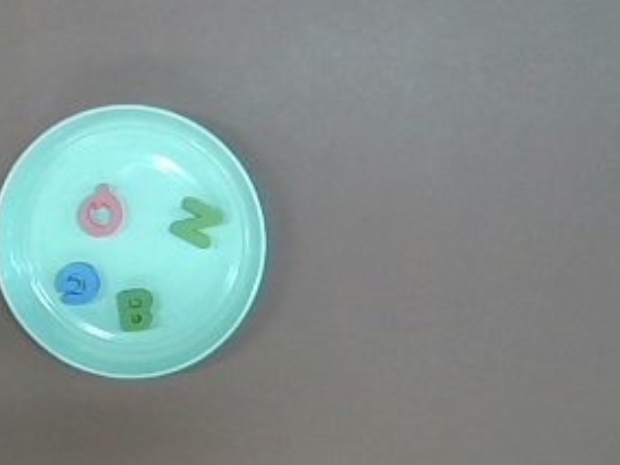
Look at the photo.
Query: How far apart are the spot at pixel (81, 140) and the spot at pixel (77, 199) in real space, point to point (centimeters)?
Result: 4.3 cm
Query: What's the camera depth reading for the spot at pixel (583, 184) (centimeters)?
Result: 65.6 cm
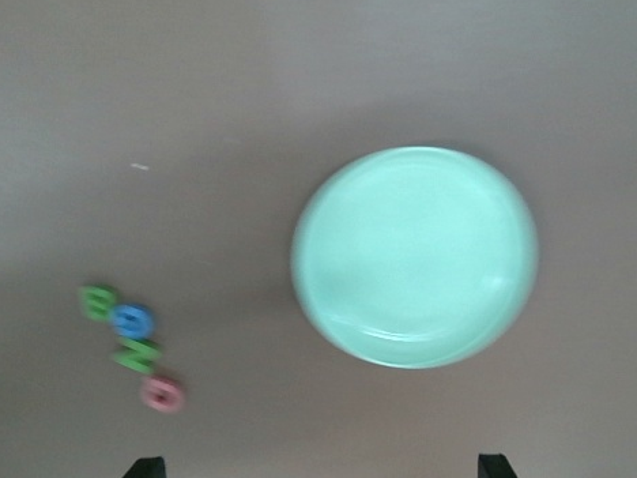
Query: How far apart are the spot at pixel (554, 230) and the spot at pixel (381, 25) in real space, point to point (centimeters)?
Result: 22.8 cm
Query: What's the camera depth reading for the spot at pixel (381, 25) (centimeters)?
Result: 41.9 cm
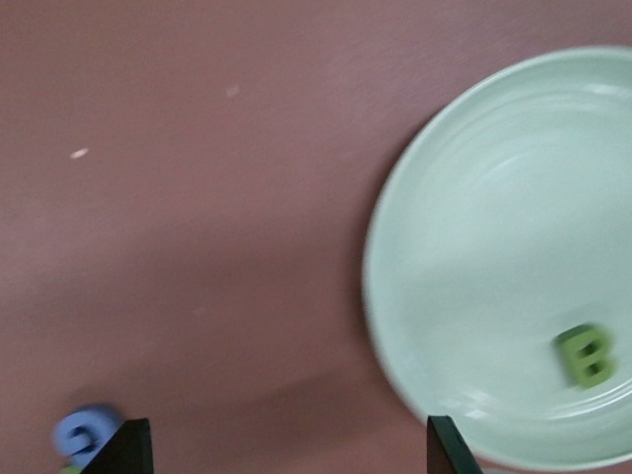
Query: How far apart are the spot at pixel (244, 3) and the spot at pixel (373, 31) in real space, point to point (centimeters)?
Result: 6.3 cm
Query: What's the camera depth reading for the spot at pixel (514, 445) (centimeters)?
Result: 23.3 cm
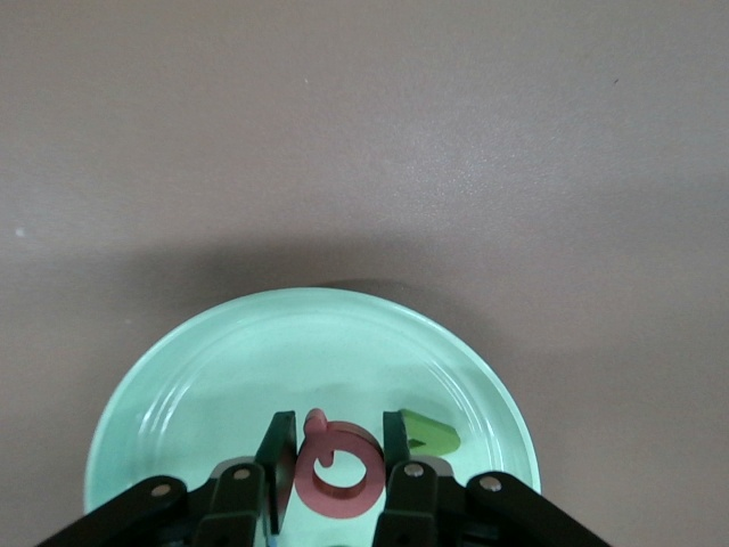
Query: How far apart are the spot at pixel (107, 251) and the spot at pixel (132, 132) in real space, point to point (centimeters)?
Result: 5.6 cm
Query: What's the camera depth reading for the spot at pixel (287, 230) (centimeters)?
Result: 20.5 cm
